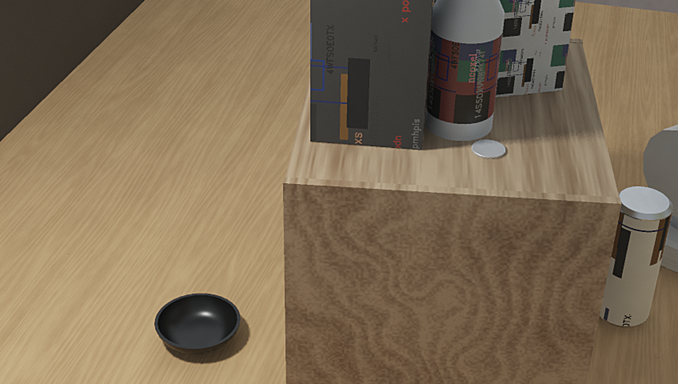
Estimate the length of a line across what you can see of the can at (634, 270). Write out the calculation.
Actual size ≈ 13.9 cm
Opposite edges: (626, 326), (647, 187)
Apparent size = √((647 - 626)² + (326 - 187)²) = 141 px
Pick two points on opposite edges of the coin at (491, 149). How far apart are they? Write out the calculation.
Actual size ≈ 2.5 cm
Opposite edges: (472, 149), (504, 149)
Apparent size = 504 - 472 = 32 px
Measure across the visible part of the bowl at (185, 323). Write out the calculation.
Actual size ≈ 7.9 cm
Opposite edges: (154, 323), (239, 323)
Apparent size = 239 - 154 = 85 px
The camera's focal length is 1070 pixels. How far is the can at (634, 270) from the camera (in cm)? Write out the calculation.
Distance from the camera = focal length × actual size / apparent size = 1070 × 13.9 / 141 = 105.5 cm
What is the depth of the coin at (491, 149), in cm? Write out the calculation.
Distance from the camera = focal length × actual size / apparent size = 1070 × 2.5 / 32 = 83.6 cm
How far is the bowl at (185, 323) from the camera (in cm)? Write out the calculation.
Distance from the camera = focal length × actual size / apparent size = 1070 × 7.9 / 85 = 99.4 cm
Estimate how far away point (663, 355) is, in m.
1.002
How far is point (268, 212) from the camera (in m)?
1.188
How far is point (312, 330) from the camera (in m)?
0.843
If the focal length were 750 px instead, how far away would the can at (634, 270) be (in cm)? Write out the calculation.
Distance from the camera = focal length × actual size / apparent size = 750 × 13.9 / 141 = 73.9 cm
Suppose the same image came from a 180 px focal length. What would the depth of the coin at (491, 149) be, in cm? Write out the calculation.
Distance from the camera = focal length × actual size / apparent size = 180 × 2.5 / 32 = 14.1 cm
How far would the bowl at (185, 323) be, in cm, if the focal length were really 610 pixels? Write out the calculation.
Distance from the camera = focal length × actual size / apparent size = 610 × 7.9 / 85 = 56.7 cm
